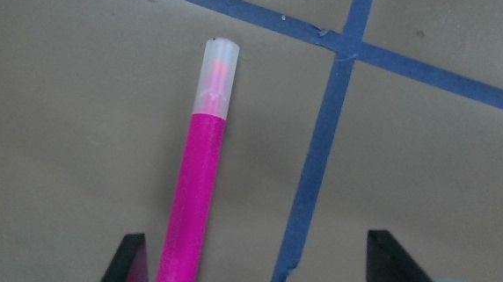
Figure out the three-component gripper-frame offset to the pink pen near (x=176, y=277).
31 millimetres left, 14 millimetres down, 2 millimetres forward
